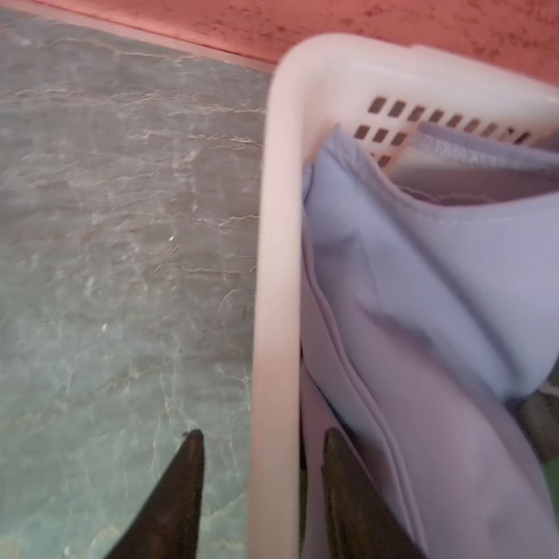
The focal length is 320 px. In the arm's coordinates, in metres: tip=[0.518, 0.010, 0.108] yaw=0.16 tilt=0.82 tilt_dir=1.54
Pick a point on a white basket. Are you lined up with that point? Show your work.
White basket: at (368, 84)
Where the gripper would land, going straight down: (255, 451)
Error right in the picture ~ 0.049 m
Error up in the picture ~ 0.133 m
Picture right, in the arm's axes = (cos(yaw), sin(yaw)) = (cos(0.16), sin(0.16)) = (0.987, 0.159)
Picture up, in the arm's axes = (-sin(yaw), cos(yaw)) = (-0.159, 0.987)
Move = error right * picture right + error up * picture up = 0.049 * (0.987, 0.159) + 0.133 * (-0.159, 0.987) = (0.027, 0.139) m
Goal = tip + move = (0.518, 0.010) + (0.027, 0.139) = (0.545, 0.149) m
Distance to move = sqrt(0.027**2 + 0.139**2) = 0.142 m
Lined up (within 0.02 m)? 0.142 >= 0.02, so no
